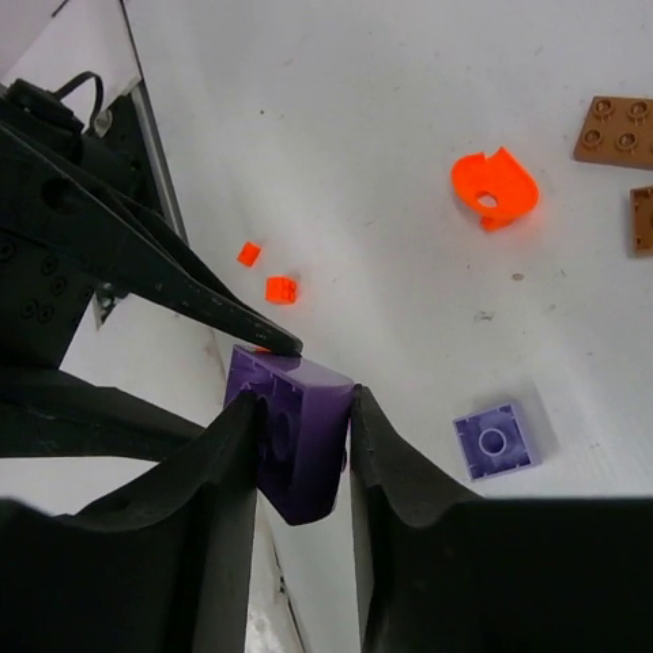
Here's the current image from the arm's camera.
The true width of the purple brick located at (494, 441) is 3.2 cm.
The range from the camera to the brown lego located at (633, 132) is 25.4 cm.
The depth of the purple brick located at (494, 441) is 26.0 cm.
